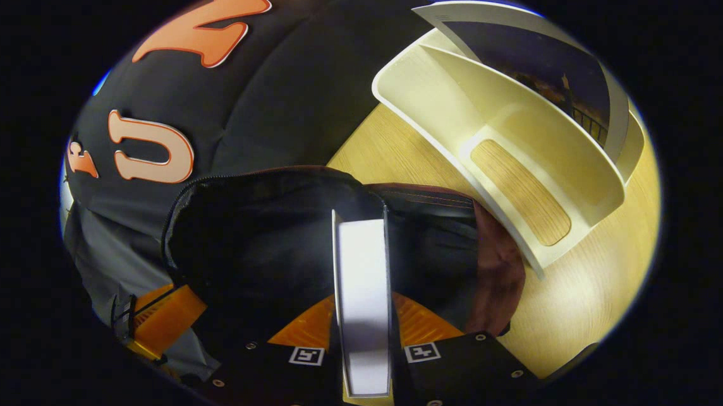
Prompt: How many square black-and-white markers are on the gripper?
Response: Two markers

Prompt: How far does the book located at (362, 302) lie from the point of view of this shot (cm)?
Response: 11.3

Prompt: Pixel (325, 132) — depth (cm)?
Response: 46.8

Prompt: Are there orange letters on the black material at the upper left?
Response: Yes, there are orange letters on the black material.

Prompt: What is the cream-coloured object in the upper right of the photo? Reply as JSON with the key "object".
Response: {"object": "open plastic holder"}

